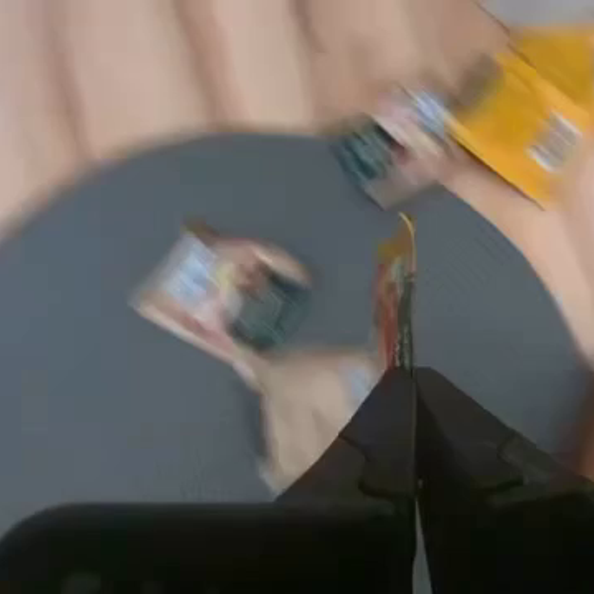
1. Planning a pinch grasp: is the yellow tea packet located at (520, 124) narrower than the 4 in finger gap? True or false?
True
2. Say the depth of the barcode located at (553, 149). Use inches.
About 11.7 in
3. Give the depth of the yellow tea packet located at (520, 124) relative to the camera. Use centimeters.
About 29.9 cm
